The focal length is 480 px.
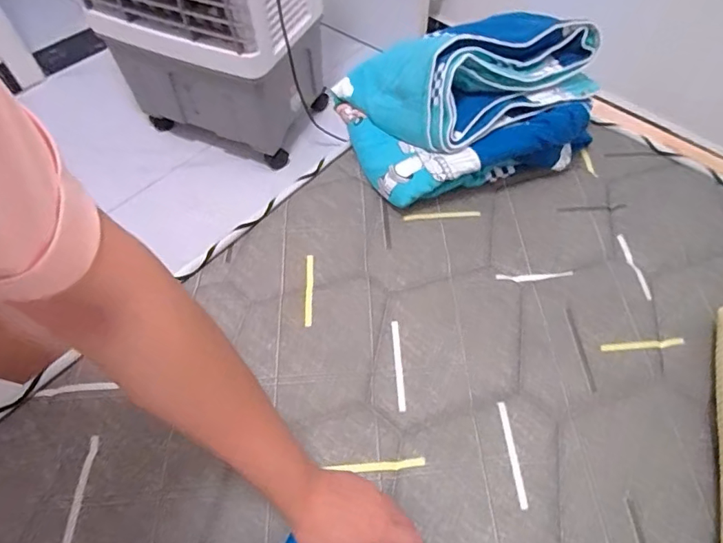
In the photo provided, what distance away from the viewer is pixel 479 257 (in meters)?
0.64

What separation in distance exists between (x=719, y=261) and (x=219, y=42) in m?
1.00

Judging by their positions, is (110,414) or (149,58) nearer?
(110,414)

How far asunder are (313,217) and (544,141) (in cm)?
34.1

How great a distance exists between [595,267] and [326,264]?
0.36m

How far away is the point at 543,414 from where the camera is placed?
1.691 ft

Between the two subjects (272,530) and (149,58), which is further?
(149,58)

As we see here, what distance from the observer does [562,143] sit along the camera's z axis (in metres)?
0.68

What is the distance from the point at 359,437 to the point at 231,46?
87.0cm

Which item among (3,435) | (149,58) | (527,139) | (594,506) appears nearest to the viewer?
(594,506)

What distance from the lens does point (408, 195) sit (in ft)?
2.18

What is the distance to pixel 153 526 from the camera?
46.9 cm

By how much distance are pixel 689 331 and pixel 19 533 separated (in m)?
0.75

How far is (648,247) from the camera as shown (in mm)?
632

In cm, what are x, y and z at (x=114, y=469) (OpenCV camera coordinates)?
(-24.7, 20.0, 50.4)

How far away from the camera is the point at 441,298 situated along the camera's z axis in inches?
23.85

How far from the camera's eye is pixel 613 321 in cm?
57.3

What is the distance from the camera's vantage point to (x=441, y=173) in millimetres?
649

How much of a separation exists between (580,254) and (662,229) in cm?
12.7

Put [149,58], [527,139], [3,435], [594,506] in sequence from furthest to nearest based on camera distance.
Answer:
1. [149,58]
2. [527,139]
3. [3,435]
4. [594,506]

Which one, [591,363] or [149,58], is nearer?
[591,363]

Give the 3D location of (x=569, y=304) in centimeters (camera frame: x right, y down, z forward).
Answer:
(26.5, 4.2, 59.0)

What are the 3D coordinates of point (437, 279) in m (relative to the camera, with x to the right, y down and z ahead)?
(0.101, 0.010, 0.620)
